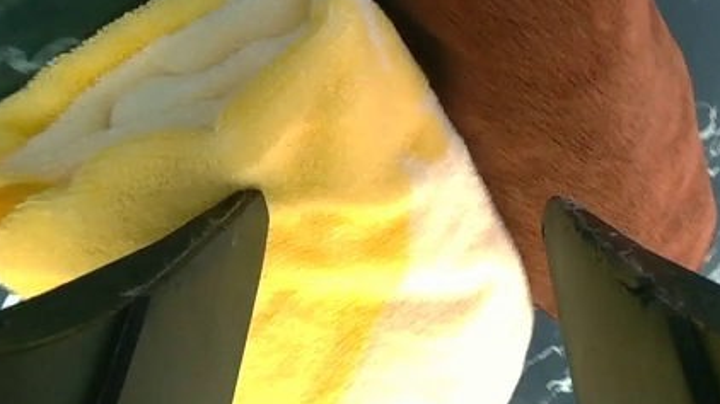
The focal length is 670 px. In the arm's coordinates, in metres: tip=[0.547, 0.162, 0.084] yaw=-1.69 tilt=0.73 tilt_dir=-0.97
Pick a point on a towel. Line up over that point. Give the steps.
Towel: at (256, 77)
Spot straight below the gripper: (388, 199)
Offset right in the picture ≈ -0.024 m
Offset up in the picture ≈ 0.031 m
Picture right, in the arm's axes = (cos(yaw), sin(yaw)) = (cos(-1.69), sin(-1.69)) = (-0.119, -0.993)
Picture up, in the arm's axes = (-sin(yaw), cos(yaw)) = (0.993, -0.119)
Move = offset right × picture right + offset up × picture up = -0.024 × (-0.119, -0.993) + 0.031 × (0.993, -0.119) = (0.034, 0.020) m
Goal = tip + move = (0.547, 0.162) + (0.034, 0.020) = (0.581, 0.182) m
Distance to move = √(0.034² + 0.020²) = 0.039 m
Lined up before the move (within 0.02 m)? 0.039 ≥ 0.02, so no
